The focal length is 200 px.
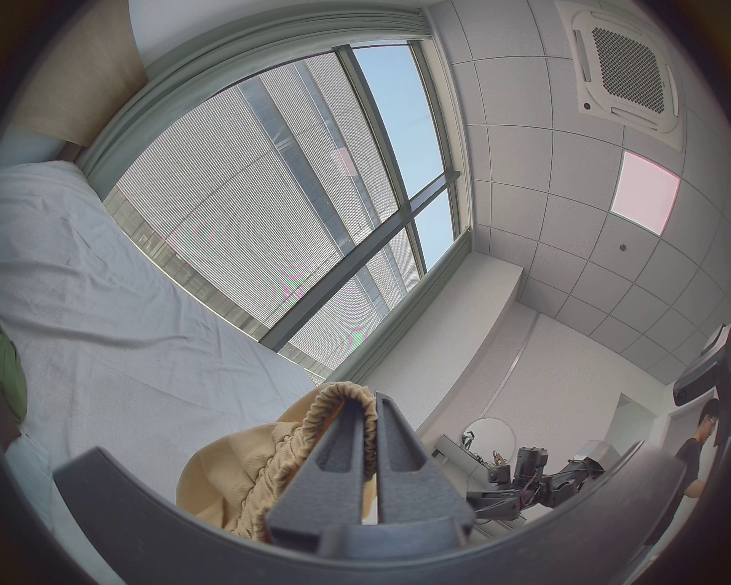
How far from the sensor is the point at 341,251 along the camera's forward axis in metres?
1.550

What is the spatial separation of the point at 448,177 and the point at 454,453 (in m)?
2.992

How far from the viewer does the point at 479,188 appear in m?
1.917

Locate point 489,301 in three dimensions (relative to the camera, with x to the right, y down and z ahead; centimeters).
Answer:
(148.6, 10.1, 211.5)

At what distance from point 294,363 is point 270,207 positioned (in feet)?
3.716

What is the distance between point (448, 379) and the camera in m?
1.769

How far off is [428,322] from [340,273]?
128.0 cm

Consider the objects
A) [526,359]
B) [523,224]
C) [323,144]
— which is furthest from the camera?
[526,359]

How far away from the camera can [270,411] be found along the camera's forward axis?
0.663m

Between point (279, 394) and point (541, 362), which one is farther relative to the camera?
point (541, 362)

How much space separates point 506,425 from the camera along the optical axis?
1745 mm

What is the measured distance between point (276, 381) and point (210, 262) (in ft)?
2.493

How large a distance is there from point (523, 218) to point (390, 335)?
6.508 ft

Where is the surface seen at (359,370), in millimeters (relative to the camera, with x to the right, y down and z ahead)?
(-61, 779, 1919)

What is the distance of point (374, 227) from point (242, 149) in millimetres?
1157

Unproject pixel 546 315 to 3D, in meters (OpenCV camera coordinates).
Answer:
(2.729, 0.335, 2.310)

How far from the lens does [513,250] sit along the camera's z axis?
212.5 centimetres

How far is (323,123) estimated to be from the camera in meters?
1.027

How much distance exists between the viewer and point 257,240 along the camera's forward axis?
3.547 feet

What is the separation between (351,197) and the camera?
1.411 metres

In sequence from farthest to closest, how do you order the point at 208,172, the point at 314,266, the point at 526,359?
1. the point at 526,359
2. the point at 314,266
3. the point at 208,172

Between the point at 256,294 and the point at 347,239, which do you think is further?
the point at 347,239
